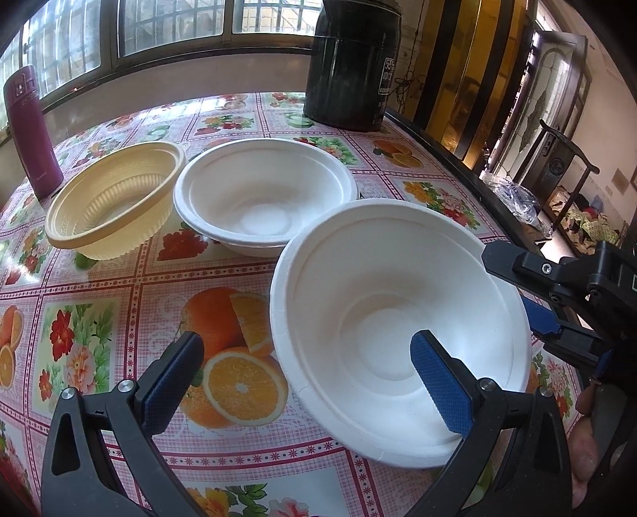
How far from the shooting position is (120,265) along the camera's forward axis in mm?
159

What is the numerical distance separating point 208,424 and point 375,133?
0.459 meters

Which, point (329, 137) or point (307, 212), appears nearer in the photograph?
point (307, 212)

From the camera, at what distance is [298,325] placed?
0.108m

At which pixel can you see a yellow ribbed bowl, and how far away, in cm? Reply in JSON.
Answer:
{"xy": [116, 207], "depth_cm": 19.8}

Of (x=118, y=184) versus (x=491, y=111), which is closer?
(x=118, y=184)

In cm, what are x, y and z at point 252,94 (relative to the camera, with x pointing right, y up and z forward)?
(-12.4, 38.5, 46.3)

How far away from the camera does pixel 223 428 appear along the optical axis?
0.346 feet

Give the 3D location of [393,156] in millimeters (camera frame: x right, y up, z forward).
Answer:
(129, 156, 327)

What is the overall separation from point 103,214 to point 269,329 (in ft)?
0.709

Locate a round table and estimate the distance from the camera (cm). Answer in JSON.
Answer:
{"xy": [100, 278], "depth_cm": 14.8}

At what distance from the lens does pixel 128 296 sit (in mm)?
145

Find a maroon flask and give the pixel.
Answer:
(30,131)

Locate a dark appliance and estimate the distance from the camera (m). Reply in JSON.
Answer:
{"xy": [350, 68], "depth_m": 0.295}

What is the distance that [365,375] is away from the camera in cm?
13.4

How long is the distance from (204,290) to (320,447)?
12.4 centimetres

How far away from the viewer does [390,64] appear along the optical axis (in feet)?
0.948

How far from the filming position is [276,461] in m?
0.097

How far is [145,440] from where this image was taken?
0.127 feet

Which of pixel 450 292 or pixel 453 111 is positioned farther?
pixel 453 111

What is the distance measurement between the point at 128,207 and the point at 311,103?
342 millimetres
